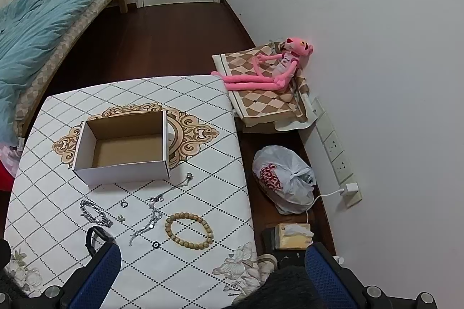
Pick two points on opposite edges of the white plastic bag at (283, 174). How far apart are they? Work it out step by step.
Physical size ≈ 30.7 cm
Edge pixels: (264, 147), (308, 208)
Apparent size = sqrt((308 - 264)^2 + (208 - 147)^2) = 75 px
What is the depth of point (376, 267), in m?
0.505
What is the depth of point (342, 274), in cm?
7.5
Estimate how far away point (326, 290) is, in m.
0.082
